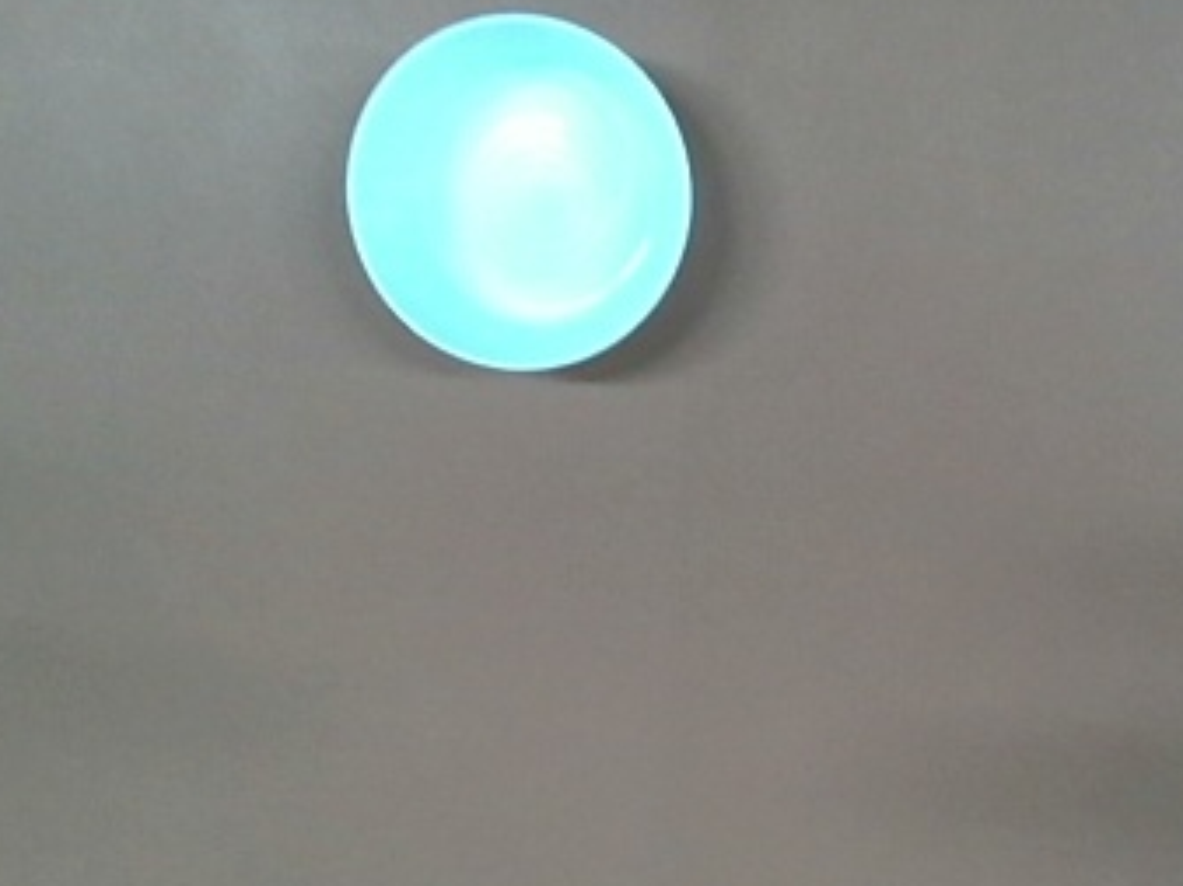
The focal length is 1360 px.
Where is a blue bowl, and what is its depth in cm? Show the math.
Pixel: (519, 194)
Endpoints: (519, 15), (519, 369)
Apparent size = 369 - 15 = 354 px
Real size: about 11.9 cm
Depth = focal length * real size / apparent size = 1360 * 11.9 / 354 = 45.7 cm
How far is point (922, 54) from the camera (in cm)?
48.0
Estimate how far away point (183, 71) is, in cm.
49.9
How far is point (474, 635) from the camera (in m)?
0.537
